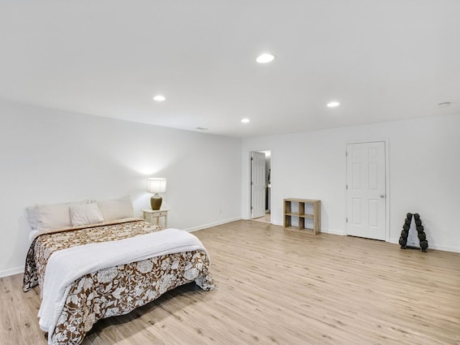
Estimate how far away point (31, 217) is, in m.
3.45
